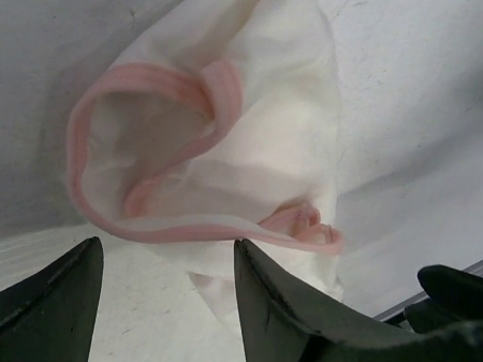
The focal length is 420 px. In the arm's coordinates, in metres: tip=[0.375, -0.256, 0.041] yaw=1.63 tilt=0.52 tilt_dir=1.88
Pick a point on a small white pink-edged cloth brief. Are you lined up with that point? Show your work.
Small white pink-edged cloth brief: at (201, 143)
Going straight down, the gripper lands at: (159, 230)
Error right in the picture ~ 0.016 m
Error up in the picture ~ 0.033 m
Picture right, in the arm's axes = (cos(yaw), sin(yaw)) = (cos(1.63), sin(1.63)) = (-0.059, 0.998)
Picture up, in the arm's axes = (-sin(yaw), cos(yaw)) = (-0.998, -0.059)
Move = error right * picture right + error up * picture up = 0.016 * (-0.059, 0.998) + 0.033 * (-0.998, -0.059) = (-0.034, 0.014) m
Target = tip + move = (0.375, -0.256) + (-0.034, 0.014) = (0.341, -0.242) m
Length of the move = sqrt((-0.034)**2 + 0.014**2) = 0.037 m
Lined up (within 0.02 m)? 0.037 >= 0.02, so no
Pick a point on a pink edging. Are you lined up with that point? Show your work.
Pink edging: at (215, 95)
Going straight down, the gripper lands at: (159, 230)
Error right in the picture ~ 0.013 m
Error up in the picture ~ 0.057 m
Picture right, in the arm's axes = (cos(yaw), sin(yaw)) = (cos(1.63), sin(1.63)) = (-0.059, 0.998)
Picture up, in the arm's axes = (-sin(yaw), cos(yaw)) = (-0.998, -0.059)
Move = error right * picture right + error up * picture up = 0.013 * (-0.059, 0.998) + 0.057 * (-0.998, -0.059) = (-0.058, 0.010) m
Target = tip + move = (0.375, -0.256) + (-0.058, 0.010) = (0.317, -0.246) m
Length of the move = sqrt((-0.058)**2 + 0.010**2) = 0.059 m
Lined up (within 0.02 m)? 0.059 >= 0.02, so no
